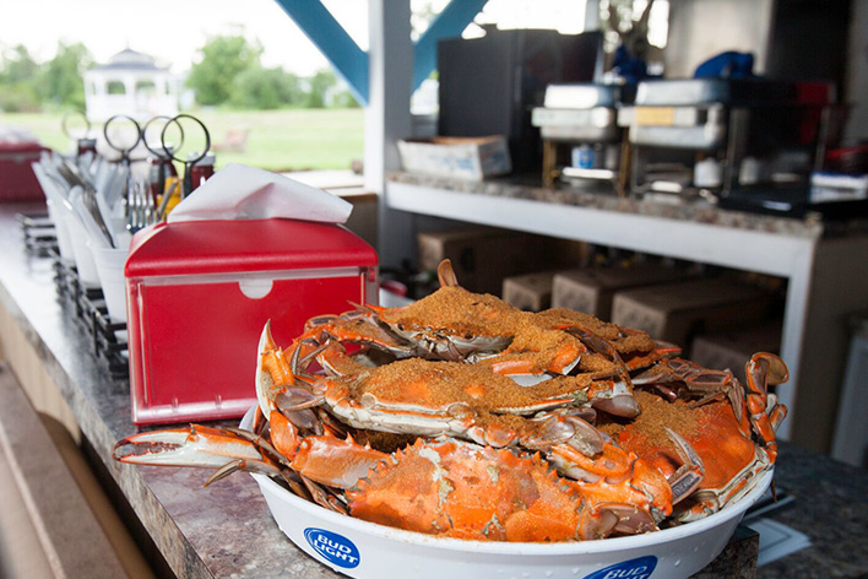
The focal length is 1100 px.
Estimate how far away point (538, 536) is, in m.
0.611
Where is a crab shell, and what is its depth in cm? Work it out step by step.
Position in the image: (487, 497)
Edges: (359, 482), (654, 521)
Span in pixels = √((654 − 359)² + (521 − 482)²) = 298 px
True span ≈ 16.7 cm
Distance from the camera = focal length × true span ÷ span in pixels = 1100 × 16.7 ÷ 298 = 61.6 cm
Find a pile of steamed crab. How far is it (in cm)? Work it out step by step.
Position in the image: (492, 422)
Edges: (119, 442), (776, 427)
Span in pixels = √((776 − 119)² + (442 − 427)²) = 657 px
True span ≈ 39.5 cm
Distance from the camera = focal length × true span ÷ span in pixels = 1100 × 39.5 ÷ 657 = 66.1 cm
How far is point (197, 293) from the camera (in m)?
0.854
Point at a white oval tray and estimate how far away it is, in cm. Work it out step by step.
Position in the image: (503, 559)
Edges: (278, 526), (716, 556)
Span in pixels = √((716 − 278)² + (556 − 526)²) = 439 px
True span ≈ 25.0 cm
Distance from the camera = focal length × true span ÷ span in pixels = 1100 × 25.0 ÷ 439 = 62.6 cm
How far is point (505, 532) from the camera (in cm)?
61.1
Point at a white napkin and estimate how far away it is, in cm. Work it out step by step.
Position in the image: (259, 198)
Edges: (180, 203), (352, 207)
Span in pixels = √((352 − 180)² + (207 − 203)²) = 172 px
True span ≈ 14.4 cm
Distance from the camera = focal length × true span ÷ span in pixels = 1100 × 14.4 ÷ 172 = 92.1 cm
